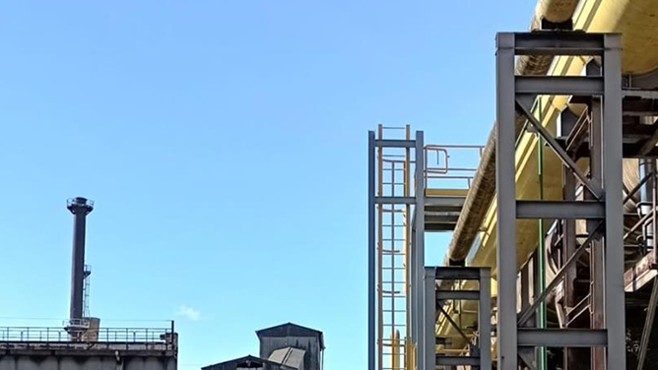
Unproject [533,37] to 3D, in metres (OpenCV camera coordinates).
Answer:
(1.68, -1.21, 10.10)

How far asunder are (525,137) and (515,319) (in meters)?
5.81

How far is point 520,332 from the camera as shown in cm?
968

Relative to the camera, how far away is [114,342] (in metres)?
47.9

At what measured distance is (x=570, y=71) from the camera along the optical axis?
13236 mm

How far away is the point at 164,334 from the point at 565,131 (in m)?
38.3

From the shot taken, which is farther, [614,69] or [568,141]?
[568,141]

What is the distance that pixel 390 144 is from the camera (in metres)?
22.0

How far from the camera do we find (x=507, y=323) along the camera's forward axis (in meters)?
9.67

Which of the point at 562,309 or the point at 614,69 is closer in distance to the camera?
the point at 614,69

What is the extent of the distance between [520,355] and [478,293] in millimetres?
6929

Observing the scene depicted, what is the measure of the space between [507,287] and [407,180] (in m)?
12.3

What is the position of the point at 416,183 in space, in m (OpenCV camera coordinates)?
(1.47, -0.02, 20.58)

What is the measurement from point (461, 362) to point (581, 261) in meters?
3.80

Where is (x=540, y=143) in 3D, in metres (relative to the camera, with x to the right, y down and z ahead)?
(2.50, -0.50, 14.48)

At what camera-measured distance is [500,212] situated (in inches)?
382

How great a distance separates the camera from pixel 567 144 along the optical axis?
13275 millimetres

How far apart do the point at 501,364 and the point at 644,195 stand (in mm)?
5611

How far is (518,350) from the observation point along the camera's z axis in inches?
389

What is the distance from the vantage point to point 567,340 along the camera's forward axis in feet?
31.5
